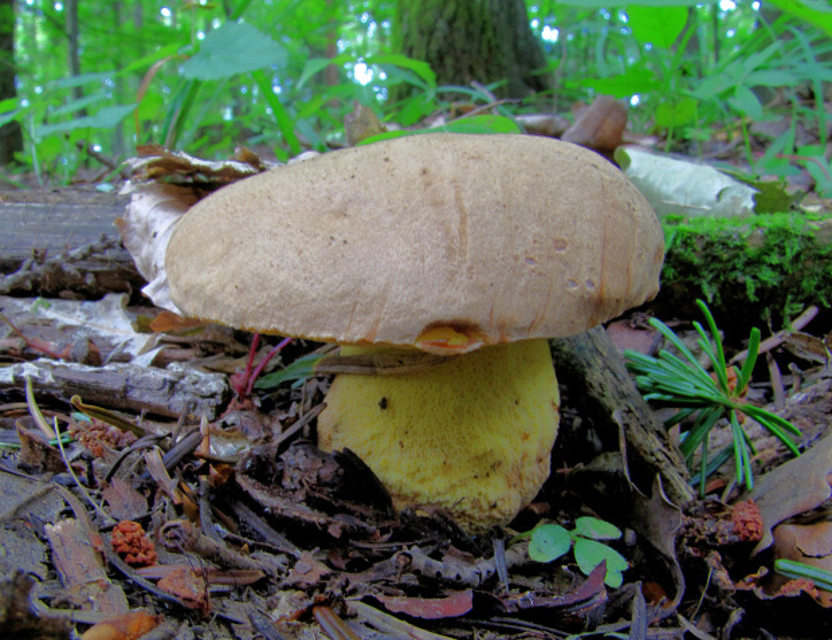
Operator: How much distance lies between the green plant leaf located at (454, 128) and the small plant sprout located at (707, 396), point to point?
Robot: approx. 9.2 cm
Operator: Camera-to-green plant leaf located at (454, 128) range?
Robot: approx. 18.1 cm
Operator: Let's figure out how wide the piece of bark located at (619, 409) is.
Robot: approx. 1.2 cm
